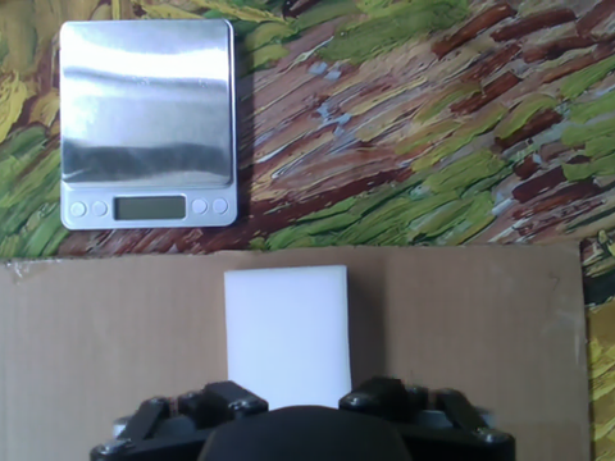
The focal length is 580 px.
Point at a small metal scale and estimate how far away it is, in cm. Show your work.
Position in the image: (146, 69)
Edges: (60, 124), (235, 124)
Size in pixels = 235 − 60 = 175 px
True size ≈ 10.4 cm
Depth = focal length × true size ÷ size in pixels = 580 × 10.4 ÷ 175 = 34.5 cm
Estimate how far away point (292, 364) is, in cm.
32.6
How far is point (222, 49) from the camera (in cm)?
35.0
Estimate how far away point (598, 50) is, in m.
0.364
